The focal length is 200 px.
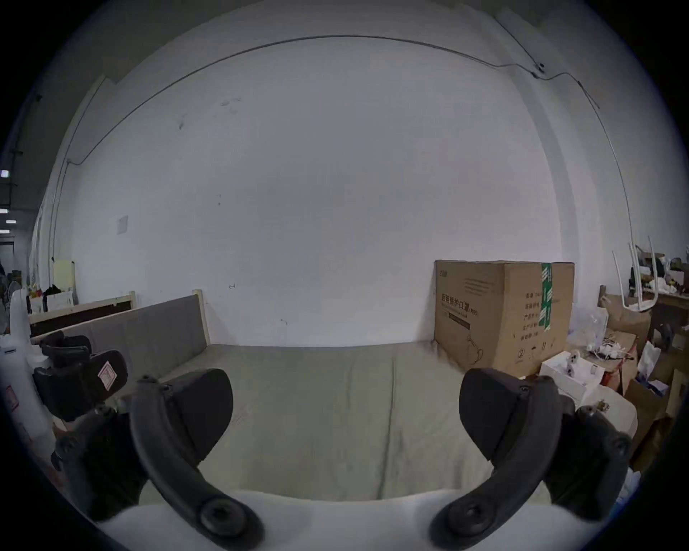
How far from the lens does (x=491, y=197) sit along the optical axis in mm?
1094

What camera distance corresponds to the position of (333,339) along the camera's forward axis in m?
1.182

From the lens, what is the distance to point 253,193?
1116 mm

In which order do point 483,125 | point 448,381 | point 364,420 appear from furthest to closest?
point 483,125 → point 448,381 → point 364,420

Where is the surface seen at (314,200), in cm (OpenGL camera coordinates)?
(-17.5, 43.6, -112.1)

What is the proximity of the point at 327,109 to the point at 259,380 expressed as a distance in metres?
1.628

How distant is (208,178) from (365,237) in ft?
3.811

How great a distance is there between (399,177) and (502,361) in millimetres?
1092

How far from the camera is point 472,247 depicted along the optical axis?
1.134 metres

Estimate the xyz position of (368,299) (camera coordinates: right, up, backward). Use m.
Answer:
(0.141, -0.138, -1.167)

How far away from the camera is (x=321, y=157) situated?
1.097 m

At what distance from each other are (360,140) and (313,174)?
369 mm

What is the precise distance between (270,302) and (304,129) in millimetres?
1123

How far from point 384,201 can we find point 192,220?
128.7cm

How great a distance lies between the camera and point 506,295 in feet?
1.810

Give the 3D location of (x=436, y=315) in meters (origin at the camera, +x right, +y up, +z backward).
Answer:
(0.561, -0.243, -1.145)

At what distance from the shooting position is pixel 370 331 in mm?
1180

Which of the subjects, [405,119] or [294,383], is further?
[405,119]

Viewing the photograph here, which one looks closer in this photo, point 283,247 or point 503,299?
point 503,299

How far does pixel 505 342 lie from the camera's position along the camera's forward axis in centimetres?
56.6

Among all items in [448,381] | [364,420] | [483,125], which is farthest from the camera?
[483,125]

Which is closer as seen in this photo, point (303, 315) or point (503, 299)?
point (503, 299)

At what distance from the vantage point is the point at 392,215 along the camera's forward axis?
3.697ft
